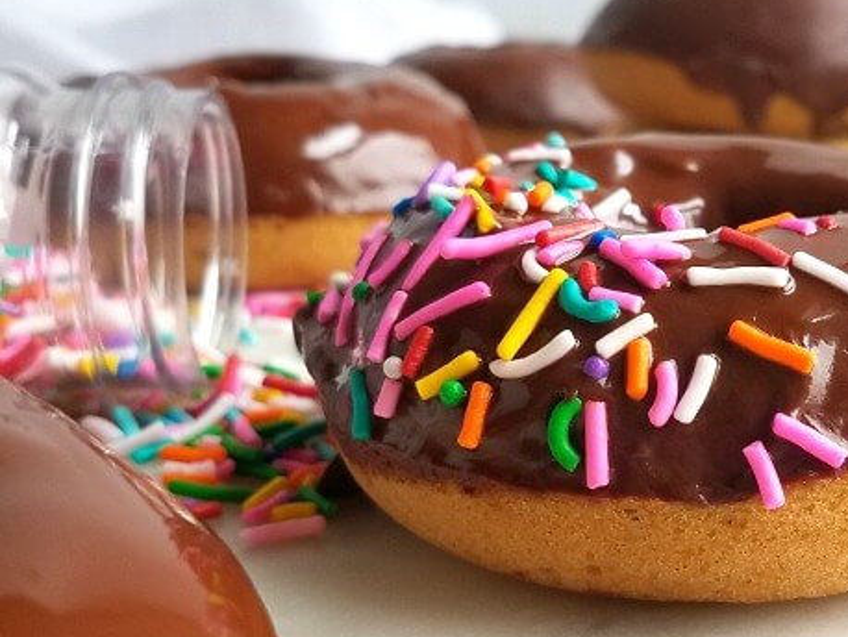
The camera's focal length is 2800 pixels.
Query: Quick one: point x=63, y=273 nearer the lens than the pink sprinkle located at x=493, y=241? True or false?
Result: false
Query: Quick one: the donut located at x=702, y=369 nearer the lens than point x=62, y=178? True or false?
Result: true
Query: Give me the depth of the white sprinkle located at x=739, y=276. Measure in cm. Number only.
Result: 26.1
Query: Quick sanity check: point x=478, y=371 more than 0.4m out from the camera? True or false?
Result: false
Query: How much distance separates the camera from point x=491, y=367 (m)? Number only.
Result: 0.263
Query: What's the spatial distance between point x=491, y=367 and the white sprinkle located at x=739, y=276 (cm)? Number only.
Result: 2.5
